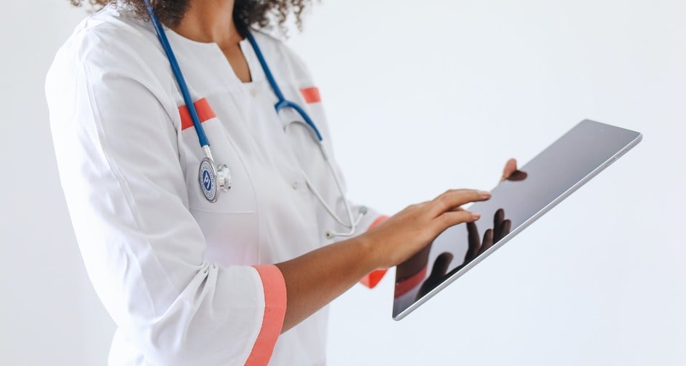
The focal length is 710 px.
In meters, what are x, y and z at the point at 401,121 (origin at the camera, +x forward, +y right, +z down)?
(1.68, 0.14, -0.15)

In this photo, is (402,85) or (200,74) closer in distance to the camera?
(200,74)

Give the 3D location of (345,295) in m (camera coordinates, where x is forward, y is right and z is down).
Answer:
(1.78, 0.01, 0.28)

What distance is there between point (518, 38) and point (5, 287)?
3.99ft

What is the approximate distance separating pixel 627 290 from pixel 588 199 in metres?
0.20

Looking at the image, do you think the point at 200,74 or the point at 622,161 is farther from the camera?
the point at 622,161

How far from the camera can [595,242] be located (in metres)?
1.46

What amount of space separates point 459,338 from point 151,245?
42.7 inches

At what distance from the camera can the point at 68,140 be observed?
2.42 ft

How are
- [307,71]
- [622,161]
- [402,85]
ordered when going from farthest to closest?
[402,85], [622,161], [307,71]

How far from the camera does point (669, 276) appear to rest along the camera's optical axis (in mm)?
1390

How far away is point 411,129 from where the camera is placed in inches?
65.8

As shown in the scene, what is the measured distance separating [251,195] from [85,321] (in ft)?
3.43

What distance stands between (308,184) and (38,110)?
799 millimetres

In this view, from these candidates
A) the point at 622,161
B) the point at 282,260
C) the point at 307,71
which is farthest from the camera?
the point at 622,161

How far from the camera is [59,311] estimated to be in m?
1.65

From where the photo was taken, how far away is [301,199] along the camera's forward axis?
1.00 m

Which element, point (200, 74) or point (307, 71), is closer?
point (200, 74)

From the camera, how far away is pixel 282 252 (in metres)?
0.94

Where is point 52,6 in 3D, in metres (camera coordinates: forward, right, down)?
(1.56, -0.64, -0.39)

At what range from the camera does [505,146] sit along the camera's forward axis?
5.15 feet

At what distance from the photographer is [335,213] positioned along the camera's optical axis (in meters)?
1.14

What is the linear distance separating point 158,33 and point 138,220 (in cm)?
29
